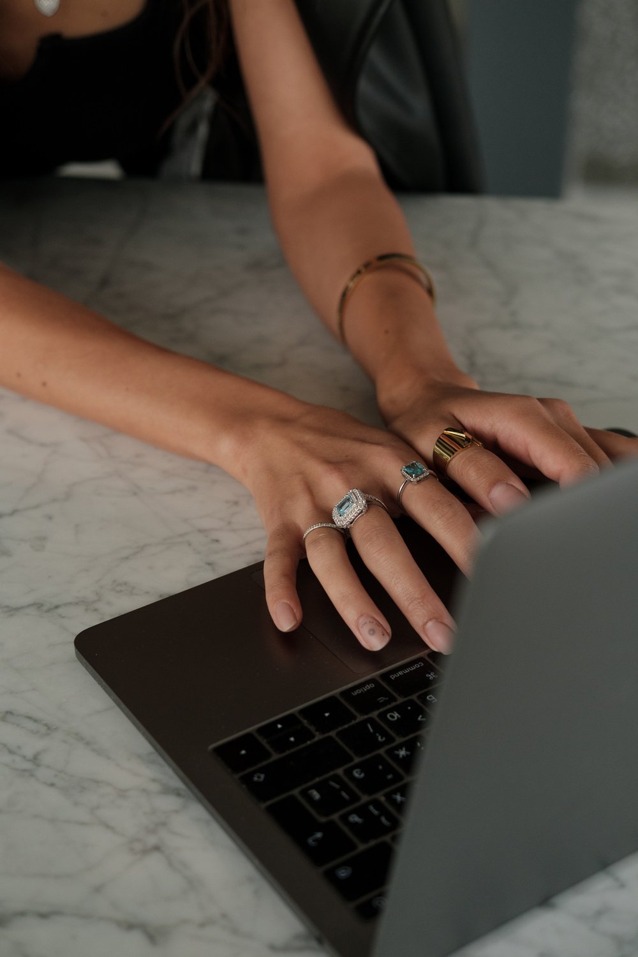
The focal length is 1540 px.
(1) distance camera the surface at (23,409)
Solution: 86.5cm.
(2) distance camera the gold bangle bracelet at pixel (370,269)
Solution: 94.3cm.
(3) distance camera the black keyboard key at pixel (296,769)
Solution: 59.8cm.
